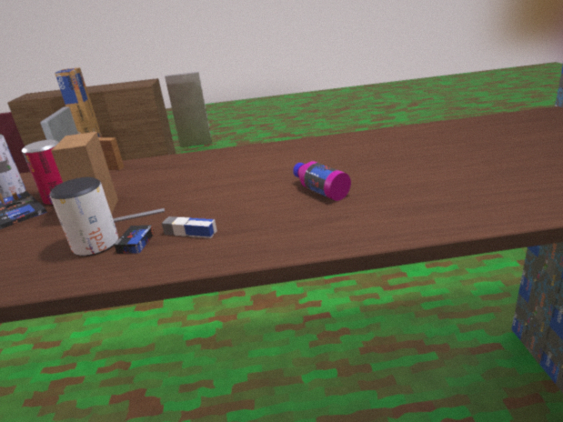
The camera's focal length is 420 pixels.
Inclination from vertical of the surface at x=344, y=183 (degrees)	0
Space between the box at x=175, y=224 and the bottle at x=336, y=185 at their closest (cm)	19
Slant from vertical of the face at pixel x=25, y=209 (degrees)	88
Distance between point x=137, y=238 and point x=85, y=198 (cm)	10
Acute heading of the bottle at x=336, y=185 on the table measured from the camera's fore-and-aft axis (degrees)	33
